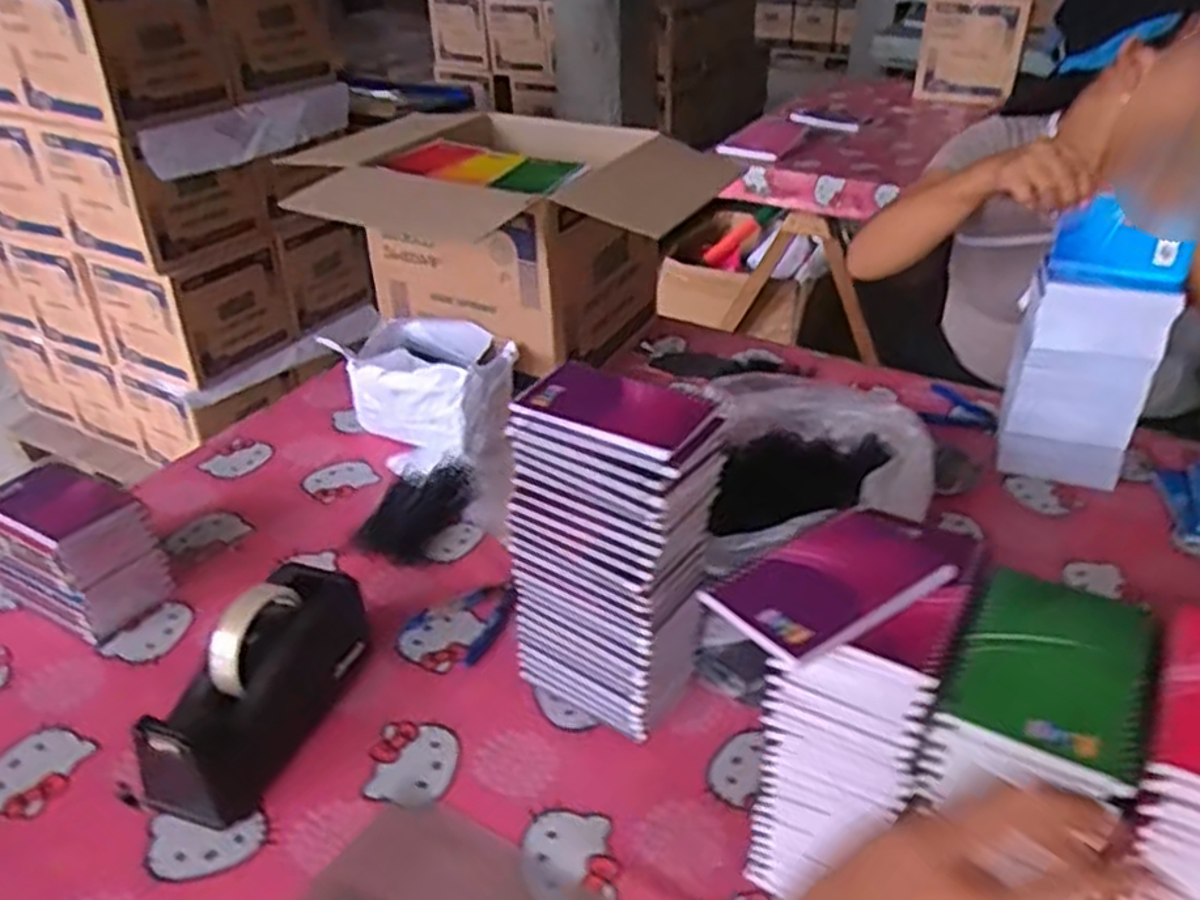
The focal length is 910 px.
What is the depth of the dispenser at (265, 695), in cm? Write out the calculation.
Endpoints: (340, 572), (163, 813)
Physical size ~ 24.2 cm
Size in the image = sqrt((340 - 163)**2 + (813 - 572)**2) = 299 px
Depth = focal length * physical size / size in the image = 910 * 24.2 / 299 = 73.7 cm
